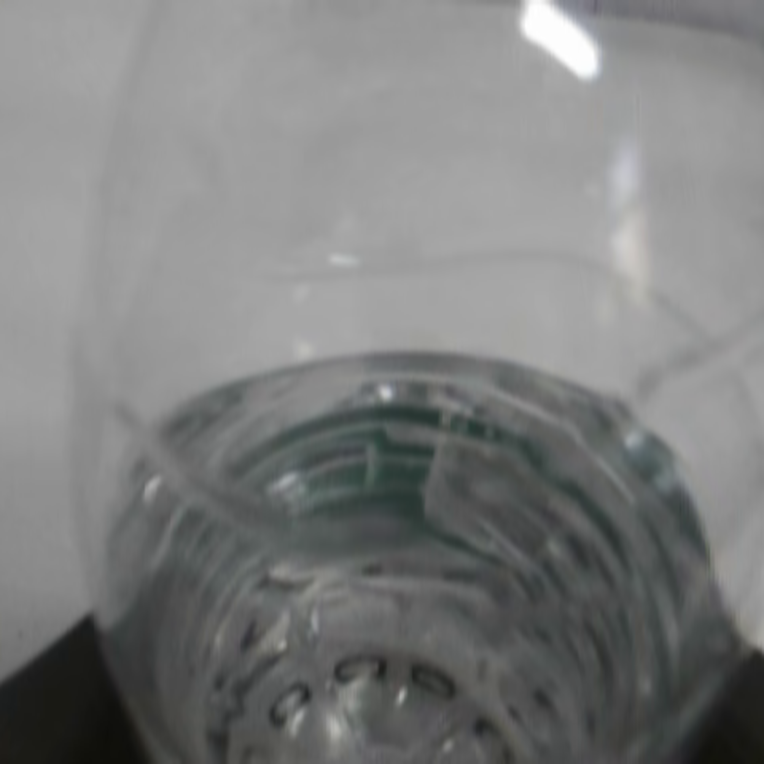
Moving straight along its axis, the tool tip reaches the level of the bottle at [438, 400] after 0.092 metres.
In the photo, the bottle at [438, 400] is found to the right of the gripper.
